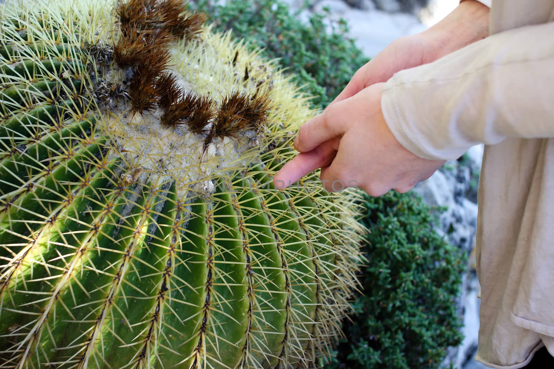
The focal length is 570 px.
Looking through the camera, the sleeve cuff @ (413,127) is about 52.0 centimeters away.
